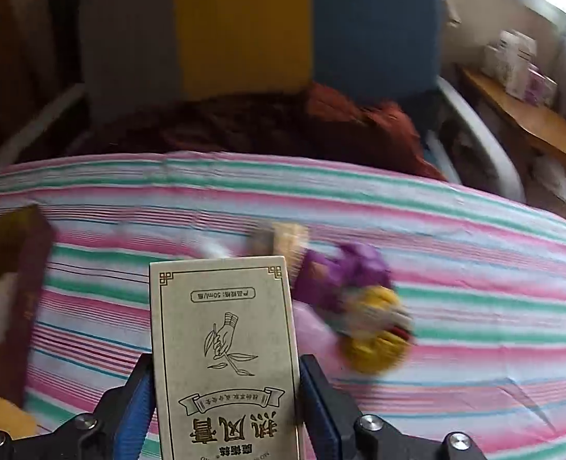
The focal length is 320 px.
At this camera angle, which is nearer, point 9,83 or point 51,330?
point 51,330

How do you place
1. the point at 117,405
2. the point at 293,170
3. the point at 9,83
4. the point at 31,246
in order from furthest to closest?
the point at 9,83 → the point at 293,170 → the point at 31,246 → the point at 117,405

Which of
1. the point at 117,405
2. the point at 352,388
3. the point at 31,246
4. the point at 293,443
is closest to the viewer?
the point at 117,405

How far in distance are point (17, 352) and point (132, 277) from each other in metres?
0.148

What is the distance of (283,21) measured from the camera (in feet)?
2.435

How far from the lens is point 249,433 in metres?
0.092

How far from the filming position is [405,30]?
0.719 m

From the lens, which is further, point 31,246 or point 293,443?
point 31,246

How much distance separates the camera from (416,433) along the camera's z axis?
0.213 m

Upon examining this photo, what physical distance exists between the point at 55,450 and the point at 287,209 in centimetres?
35.1

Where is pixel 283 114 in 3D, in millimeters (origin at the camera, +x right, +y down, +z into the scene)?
(9, -270, 710)

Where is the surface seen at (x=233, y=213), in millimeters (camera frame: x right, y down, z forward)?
(-58, -20, 377)

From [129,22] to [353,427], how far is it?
1087mm

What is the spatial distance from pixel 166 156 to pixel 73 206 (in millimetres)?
164

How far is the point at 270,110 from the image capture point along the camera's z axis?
73.2cm

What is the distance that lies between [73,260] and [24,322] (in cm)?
10.7

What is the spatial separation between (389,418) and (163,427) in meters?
0.213

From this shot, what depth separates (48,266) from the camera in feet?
1.000

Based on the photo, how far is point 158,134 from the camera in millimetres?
637

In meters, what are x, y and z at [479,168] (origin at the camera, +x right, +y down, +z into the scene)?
(0.445, -0.151, 0.604)

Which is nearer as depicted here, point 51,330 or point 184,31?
point 51,330

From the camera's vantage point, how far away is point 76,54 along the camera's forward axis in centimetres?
85.9

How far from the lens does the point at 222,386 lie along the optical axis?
97 mm
